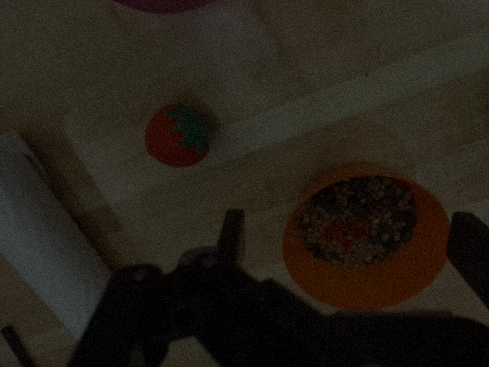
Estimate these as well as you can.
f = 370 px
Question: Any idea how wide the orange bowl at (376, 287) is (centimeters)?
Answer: I'd estimate 11.5 centimeters.

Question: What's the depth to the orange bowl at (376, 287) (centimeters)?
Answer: Approximately 31.0 centimeters.

